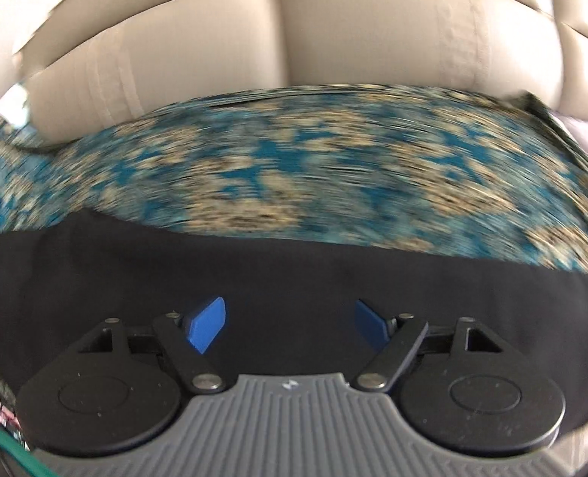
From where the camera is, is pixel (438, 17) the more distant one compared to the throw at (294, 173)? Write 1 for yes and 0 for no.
1

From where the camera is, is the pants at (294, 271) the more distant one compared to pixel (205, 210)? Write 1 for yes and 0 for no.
0

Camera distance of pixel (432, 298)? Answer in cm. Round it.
It's 19 centimetres away.

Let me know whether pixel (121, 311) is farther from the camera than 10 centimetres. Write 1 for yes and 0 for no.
1

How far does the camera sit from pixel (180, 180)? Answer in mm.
The camera is 299 millimetres from pixel (180, 180).

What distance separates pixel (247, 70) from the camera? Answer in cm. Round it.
Close to 42 centimetres.

